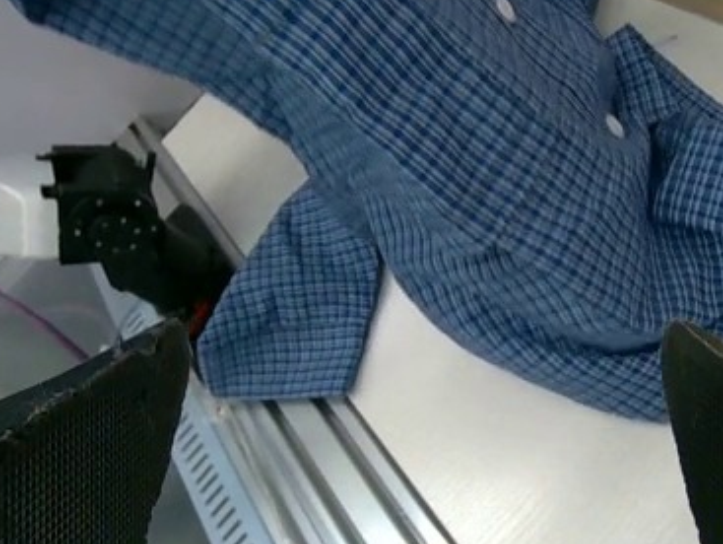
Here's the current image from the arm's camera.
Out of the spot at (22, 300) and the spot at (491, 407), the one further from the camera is the spot at (22, 300).
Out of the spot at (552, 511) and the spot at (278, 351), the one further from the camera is the spot at (278, 351).
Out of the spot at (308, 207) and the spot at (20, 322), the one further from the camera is the spot at (20, 322).
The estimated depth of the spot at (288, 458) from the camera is 0.52 meters.
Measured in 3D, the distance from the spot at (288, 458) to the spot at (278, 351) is 0.07 meters.
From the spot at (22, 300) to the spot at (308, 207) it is 0.42 meters.
